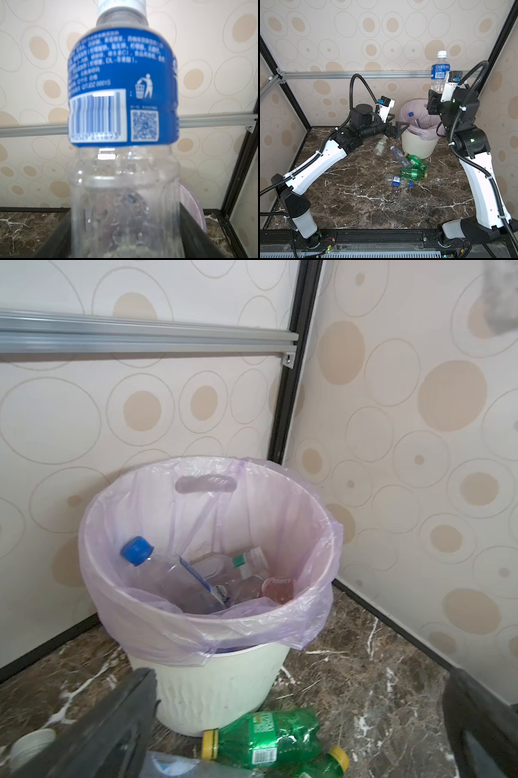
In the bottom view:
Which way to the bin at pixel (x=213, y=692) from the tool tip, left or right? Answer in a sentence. The bin at pixel (x=213, y=692) is positioned to the gripper's left.
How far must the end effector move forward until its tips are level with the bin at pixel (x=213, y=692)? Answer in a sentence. Along the tool axis, the bin at pixel (x=213, y=692) sits beyond the tool tip by 14.6 centimeters.
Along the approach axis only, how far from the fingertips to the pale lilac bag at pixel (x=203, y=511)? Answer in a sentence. Measured along the approach axis, the fingertips are short of the pale lilac bag at pixel (x=203, y=511) by 35.4 centimeters.
